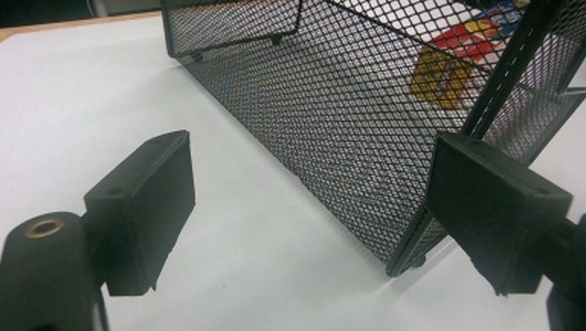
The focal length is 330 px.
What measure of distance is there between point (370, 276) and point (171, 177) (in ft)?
0.456

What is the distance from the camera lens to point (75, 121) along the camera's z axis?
26.6 cm

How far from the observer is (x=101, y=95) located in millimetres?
297

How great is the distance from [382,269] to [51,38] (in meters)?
0.426

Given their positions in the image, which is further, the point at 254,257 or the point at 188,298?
the point at 254,257

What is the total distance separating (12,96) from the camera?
0.922 feet

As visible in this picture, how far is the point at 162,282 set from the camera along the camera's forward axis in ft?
0.568

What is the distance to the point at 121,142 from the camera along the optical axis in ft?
0.826

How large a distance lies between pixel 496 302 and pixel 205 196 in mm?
185

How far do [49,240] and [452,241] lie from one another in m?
0.215

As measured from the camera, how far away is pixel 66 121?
0.867 feet

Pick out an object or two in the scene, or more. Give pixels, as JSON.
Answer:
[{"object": "black wire-mesh basket", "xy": [333, 99]}]

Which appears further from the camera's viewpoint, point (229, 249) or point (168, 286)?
point (229, 249)

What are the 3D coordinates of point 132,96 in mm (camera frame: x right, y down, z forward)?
(-148, -63, 301)

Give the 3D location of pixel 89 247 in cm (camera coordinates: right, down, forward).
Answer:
(-4.2, 1.7, 6.8)

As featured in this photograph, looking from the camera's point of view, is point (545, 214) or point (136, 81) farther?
point (136, 81)

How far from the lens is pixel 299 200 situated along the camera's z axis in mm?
228

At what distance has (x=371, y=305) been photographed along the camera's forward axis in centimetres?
17.7
